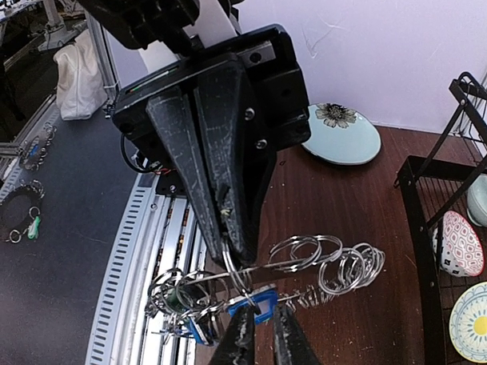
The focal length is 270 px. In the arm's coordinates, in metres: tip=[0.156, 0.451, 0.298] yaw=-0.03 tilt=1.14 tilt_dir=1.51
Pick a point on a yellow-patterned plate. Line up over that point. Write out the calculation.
Yellow-patterned plate: pixel (475, 304)
Where the gripper would land: (250, 355)
Error right in the picture ≈ 0.351 m
Error up in the picture ≈ 0.019 m
Picture right, in the arm's axes = (cos(yaw), sin(yaw)) = (cos(-0.03), sin(-0.03)) = (1.000, -0.030)
Picture up, in the arm's axes = (-sin(yaw), cos(yaw)) = (0.030, 1.000)
Move = error right × picture right + error up × picture up = 0.351 × (1.000, -0.030) + 0.019 × (0.030, 1.000) = (0.352, 0.008) m
Goal = tip + move = (0.156, 0.451) + (0.352, 0.008) = (0.508, 0.459) m
Length of the move = √(0.352² + 0.008²) = 0.352 m
Already lined up (within 0.02 m)? 0.352 ≥ 0.02, so no
